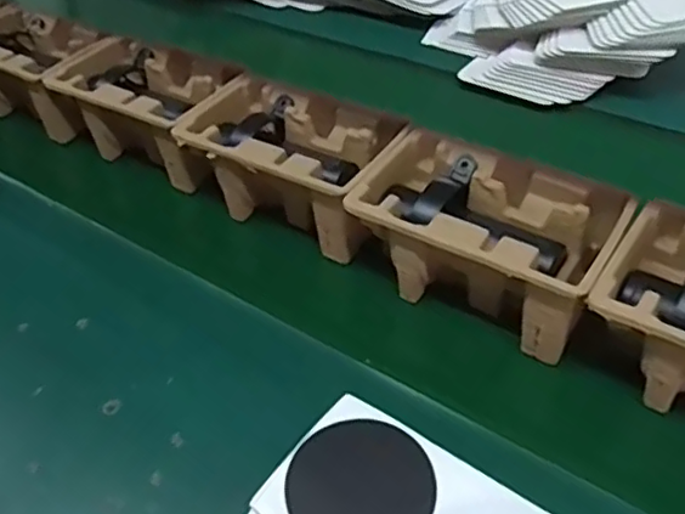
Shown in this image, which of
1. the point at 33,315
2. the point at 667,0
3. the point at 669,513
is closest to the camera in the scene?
the point at 669,513

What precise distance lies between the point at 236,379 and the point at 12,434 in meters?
0.196

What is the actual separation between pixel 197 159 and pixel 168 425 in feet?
1.039

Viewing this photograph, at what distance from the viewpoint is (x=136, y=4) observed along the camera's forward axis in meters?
1.395

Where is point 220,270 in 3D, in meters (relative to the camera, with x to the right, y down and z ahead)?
(-0.153, 0.015, 0.872)

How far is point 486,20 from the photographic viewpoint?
1.046 m

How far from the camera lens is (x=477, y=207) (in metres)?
0.668

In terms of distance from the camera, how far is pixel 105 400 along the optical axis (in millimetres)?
614

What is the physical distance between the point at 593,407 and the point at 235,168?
0.418 meters

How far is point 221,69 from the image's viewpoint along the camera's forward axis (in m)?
0.837

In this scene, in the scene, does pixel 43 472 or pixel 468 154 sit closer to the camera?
pixel 43 472

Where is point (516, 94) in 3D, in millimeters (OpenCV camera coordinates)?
(238, -225, 957)

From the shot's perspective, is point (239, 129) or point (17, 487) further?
point (239, 129)

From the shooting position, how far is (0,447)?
1.946 feet

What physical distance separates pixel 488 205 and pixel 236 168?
256mm

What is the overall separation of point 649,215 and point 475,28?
534 mm

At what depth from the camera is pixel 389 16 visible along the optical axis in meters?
1.152

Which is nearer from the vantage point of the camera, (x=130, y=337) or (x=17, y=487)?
(x=17, y=487)

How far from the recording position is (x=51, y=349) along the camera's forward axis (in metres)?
0.662

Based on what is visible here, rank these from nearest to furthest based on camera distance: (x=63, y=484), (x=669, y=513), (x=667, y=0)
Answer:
(x=63, y=484)
(x=669, y=513)
(x=667, y=0)

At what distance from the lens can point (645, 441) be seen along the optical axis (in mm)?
644

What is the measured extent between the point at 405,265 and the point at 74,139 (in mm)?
522

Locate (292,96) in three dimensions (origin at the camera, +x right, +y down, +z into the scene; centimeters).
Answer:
(-5.8, -18.5, 79.2)
